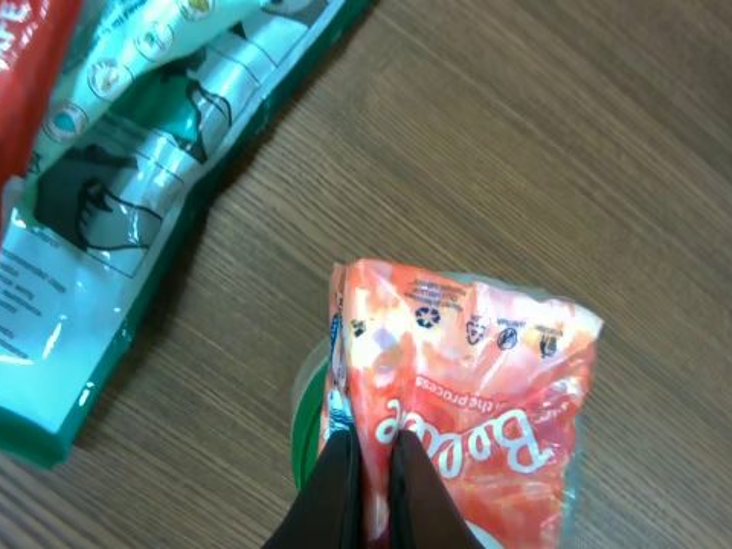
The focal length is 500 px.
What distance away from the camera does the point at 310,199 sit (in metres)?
0.201

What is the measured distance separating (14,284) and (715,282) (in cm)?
29.1

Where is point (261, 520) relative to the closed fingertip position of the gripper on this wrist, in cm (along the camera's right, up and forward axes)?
(-4.1, -6.0, 9.4)

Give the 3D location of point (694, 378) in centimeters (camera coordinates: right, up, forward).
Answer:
(15.2, -4.8, 22.4)

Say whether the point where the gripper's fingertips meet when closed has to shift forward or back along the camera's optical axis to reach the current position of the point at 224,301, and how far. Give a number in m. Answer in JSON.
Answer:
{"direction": "forward", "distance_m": 0.098}

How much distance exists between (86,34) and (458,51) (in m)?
0.145

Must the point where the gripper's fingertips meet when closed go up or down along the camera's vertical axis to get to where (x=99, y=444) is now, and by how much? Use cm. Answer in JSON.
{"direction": "down", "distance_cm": 2.8}

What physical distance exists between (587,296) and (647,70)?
0.114m

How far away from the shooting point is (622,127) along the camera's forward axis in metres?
0.228

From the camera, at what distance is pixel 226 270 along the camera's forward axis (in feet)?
0.635

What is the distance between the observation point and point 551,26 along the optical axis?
22.5cm

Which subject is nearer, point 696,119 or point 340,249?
point 340,249

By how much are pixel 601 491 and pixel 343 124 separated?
19.3 centimetres

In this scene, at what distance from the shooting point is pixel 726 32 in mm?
241

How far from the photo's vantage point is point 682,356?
0.224 meters

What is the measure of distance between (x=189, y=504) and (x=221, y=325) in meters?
0.067

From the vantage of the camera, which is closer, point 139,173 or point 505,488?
point 505,488

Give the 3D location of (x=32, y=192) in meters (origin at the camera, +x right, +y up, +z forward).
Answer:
(-0.114, 0.028, 0.171)

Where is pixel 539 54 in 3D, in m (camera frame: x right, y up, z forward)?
(0.079, 0.101, 0.223)

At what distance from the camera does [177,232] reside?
0.593 ft

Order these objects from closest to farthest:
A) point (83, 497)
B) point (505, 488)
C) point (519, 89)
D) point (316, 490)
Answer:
point (316, 490), point (505, 488), point (83, 497), point (519, 89)

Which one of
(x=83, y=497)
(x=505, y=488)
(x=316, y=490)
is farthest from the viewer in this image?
(x=83, y=497)

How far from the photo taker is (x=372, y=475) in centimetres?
8.6

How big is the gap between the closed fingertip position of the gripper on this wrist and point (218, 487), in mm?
118

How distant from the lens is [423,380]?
3.62 inches

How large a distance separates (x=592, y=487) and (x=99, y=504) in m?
0.198
